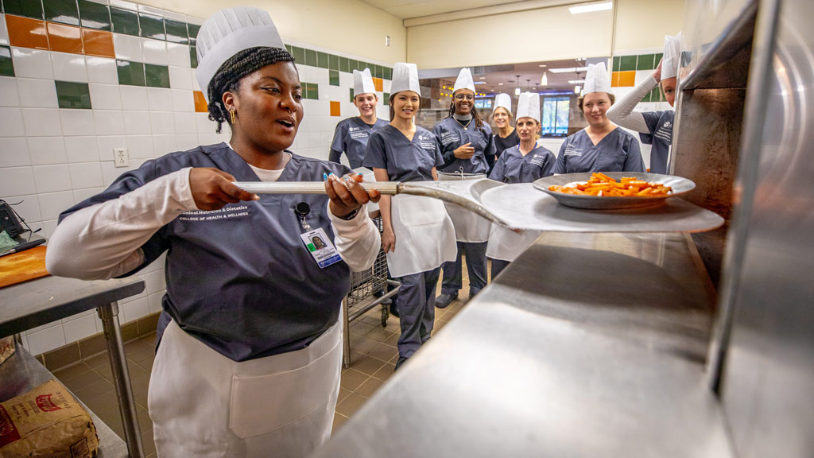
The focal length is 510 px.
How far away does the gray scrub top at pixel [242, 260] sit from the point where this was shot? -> The camera is 1.21 meters from the gray scrub top at pixel [242, 260].
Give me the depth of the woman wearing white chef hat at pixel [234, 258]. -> Looks like 1.21 meters.
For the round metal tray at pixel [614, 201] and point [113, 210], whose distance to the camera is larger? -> Point [113, 210] is the farther one.
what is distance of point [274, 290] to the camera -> Looks like 1.25 meters.
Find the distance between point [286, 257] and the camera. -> 1.26 meters or so.
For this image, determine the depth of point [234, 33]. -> I'd estimate 1.35 meters.
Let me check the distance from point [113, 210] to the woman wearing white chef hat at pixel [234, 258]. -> About 0.27 meters apart.
